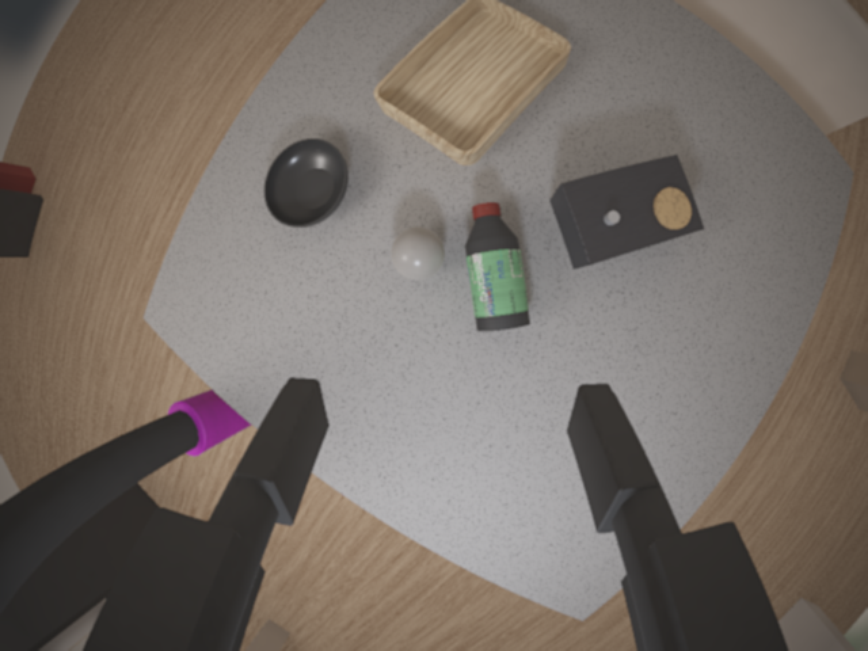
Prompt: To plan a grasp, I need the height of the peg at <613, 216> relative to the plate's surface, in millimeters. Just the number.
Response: 13

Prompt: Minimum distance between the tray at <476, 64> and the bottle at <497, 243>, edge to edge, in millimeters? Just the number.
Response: 58

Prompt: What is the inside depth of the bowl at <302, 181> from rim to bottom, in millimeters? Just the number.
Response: 32

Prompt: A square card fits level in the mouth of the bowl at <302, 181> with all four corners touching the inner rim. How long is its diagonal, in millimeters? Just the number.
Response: 106

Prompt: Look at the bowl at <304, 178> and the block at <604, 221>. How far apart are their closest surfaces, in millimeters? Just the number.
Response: 227

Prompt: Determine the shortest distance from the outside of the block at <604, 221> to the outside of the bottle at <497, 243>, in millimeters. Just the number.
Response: 53

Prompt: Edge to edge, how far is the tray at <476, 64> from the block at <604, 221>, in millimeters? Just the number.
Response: 92

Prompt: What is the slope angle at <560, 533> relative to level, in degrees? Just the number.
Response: 0

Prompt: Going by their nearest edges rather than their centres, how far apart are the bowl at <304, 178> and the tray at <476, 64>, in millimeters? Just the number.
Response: 73

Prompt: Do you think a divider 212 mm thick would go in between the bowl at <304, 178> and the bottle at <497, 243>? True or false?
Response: false

